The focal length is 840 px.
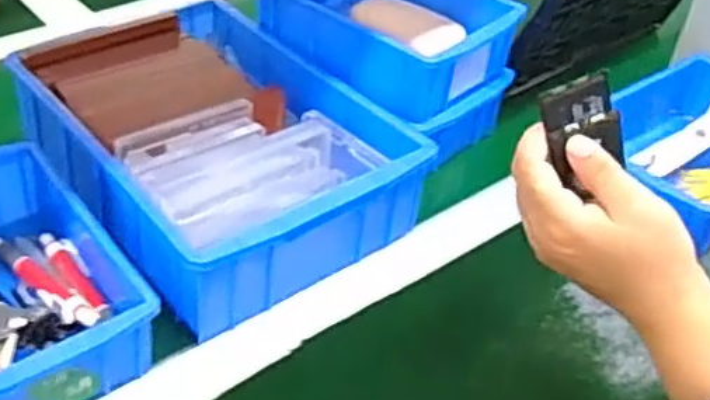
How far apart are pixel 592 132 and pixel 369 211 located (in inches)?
6.79

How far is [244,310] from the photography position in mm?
551

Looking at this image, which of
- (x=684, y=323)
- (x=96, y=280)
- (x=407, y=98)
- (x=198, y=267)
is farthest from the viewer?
(x=407, y=98)

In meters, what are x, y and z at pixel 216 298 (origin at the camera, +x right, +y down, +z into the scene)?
(-0.086, 0.061, 0.523)

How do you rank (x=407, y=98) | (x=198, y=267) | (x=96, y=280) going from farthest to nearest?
1. (x=407, y=98)
2. (x=96, y=280)
3. (x=198, y=267)

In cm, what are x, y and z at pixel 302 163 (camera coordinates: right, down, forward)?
(-3.6, -2.5, 57.5)

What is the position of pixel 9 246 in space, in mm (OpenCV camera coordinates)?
(-239, 32, 568)

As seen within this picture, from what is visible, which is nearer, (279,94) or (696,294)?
(696,294)

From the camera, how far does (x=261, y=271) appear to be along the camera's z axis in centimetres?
54.2

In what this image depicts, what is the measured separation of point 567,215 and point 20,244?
36.2 centimetres

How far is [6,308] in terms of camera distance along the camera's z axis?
50.5cm

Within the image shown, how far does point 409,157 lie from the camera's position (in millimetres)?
575

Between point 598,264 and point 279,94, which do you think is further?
point 279,94

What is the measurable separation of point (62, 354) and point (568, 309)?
0.336 metres

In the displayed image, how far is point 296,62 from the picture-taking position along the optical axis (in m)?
0.673

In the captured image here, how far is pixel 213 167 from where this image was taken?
1.811 ft

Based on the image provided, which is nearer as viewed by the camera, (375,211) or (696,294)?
(696,294)

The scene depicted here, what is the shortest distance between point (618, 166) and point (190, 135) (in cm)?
27.9

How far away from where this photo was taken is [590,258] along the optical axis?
451 mm

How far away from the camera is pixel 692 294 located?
44.2 cm

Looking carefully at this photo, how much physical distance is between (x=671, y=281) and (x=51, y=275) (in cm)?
37.5

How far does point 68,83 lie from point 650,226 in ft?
1.399

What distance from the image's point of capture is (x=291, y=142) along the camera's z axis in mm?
585
